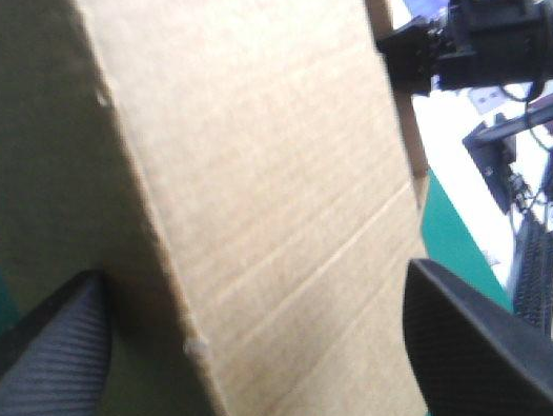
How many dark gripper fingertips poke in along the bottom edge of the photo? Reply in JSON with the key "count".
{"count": 2}
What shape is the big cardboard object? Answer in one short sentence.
It is a rectangular block shape with flat sides and straight edges.
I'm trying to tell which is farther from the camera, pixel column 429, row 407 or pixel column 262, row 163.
pixel column 262, row 163
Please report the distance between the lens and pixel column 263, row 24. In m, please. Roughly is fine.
about 0.14 m
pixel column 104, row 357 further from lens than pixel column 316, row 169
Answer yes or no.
no
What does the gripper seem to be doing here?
Picking up or handling a box
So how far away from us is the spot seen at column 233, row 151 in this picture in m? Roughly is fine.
about 0.13 m
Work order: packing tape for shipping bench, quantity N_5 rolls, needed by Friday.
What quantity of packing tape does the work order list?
N_5 rolls
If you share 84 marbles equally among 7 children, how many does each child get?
Each child gets 12 marbles.
